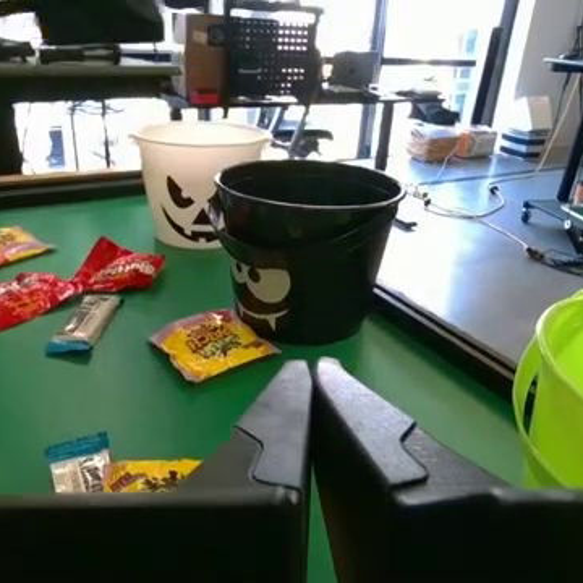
Prompt: Suppose a person claims the yellow packet at pixel [135, 476] is farther from the lens than the red candy packet at pixel [117, 269]. Is that person wrong or right?
Response: wrong

Prompt: Answer false or true: in the wrist camera view, the gripper is to the right of the red candy packet at pixel [117, 269].
Response: true

Prompt: Would shifting the gripper slightly leftward, as seen by the camera, bring it nearer to the red candy packet at pixel [117, 269]?
Response: yes

Prompt: In the camera image, if the gripper moves a little to the left, is it moving away from or toward the yellow packet at pixel [135, 476]?
Response: toward

Prompt: Suppose you skip the yellow packet at pixel [135, 476] except when it is farther from the camera than the red candy packet at pixel [117, 269]. Do you skip the yellow packet at pixel [135, 476]?
Response: yes

